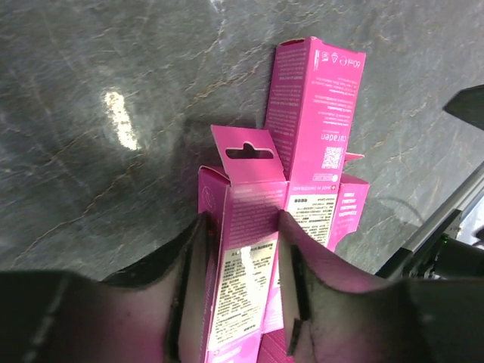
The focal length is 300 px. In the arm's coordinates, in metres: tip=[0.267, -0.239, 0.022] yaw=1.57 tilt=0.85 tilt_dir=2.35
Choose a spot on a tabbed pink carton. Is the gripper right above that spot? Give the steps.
Tabbed pink carton: at (243, 189)
Where the gripper would land: (242, 219)
Offset right in the picture ≈ -0.010 m
Offset up in the picture ≈ 0.022 m
Picture right, in the arm's axes = (cos(yaw), sin(yaw)) = (cos(1.57), sin(1.57)) = (0.001, 1.000)
Picture up, in the arm's axes = (-sin(yaw), cos(yaw)) = (-1.000, 0.001)
Move = offset right * picture right + offset up * picture up = -0.010 * (0.001, 1.000) + 0.022 * (-1.000, 0.001) = (-0.022, -0.010) m
Target = tip + move = (0.267, -0.239) + (-0.022, -0.010) = (0.245, -0.249) m
Length of the move = sqrt((-0.022)^2 + (-0.010)^2) = 0.024 m
Lined up (within 0.02 m)? 0.024 >= 0.02, so no
